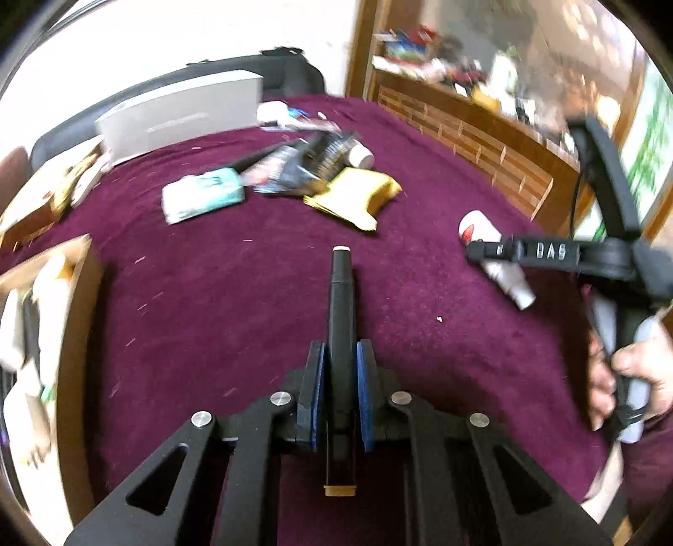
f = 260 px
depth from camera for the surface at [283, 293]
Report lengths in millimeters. Around 183 millimeters
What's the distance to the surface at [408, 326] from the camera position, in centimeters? Around 18 centimeters
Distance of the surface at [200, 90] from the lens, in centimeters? Around 27 centimeters
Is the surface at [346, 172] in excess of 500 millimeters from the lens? No
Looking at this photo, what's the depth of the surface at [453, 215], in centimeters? Around 28 centimeters
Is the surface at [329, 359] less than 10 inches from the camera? Yes
